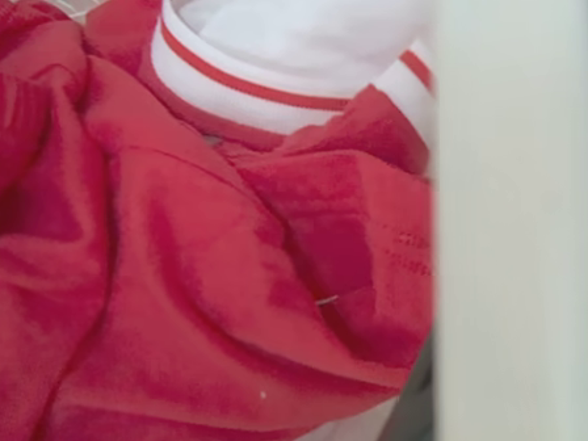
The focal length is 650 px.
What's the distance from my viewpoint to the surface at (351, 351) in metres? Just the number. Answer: 0.162
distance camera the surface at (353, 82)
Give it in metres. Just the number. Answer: 0.177
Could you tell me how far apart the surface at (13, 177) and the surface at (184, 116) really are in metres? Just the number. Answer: 0.043
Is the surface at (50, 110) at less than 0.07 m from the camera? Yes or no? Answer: No
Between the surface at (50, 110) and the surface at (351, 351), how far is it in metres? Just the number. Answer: 0.098
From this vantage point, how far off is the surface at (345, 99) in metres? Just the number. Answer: 0.176
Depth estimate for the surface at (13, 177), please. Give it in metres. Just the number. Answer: 0.179
